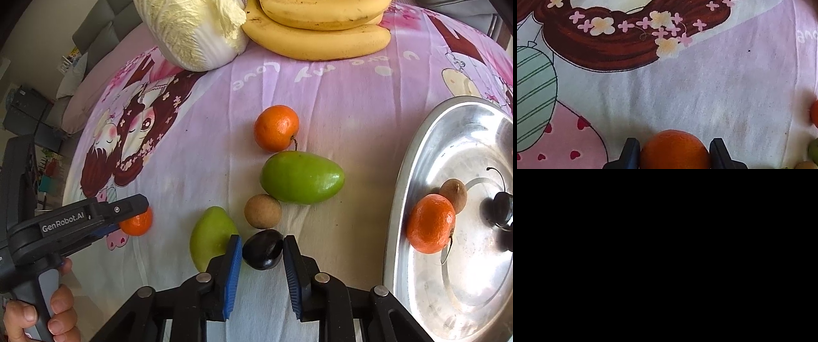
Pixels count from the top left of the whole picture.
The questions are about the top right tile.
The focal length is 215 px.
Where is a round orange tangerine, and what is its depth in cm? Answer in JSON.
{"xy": [675, 165], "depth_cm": 9.9}
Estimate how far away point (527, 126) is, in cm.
11.1
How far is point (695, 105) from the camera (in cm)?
14.6
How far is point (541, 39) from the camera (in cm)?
12.3
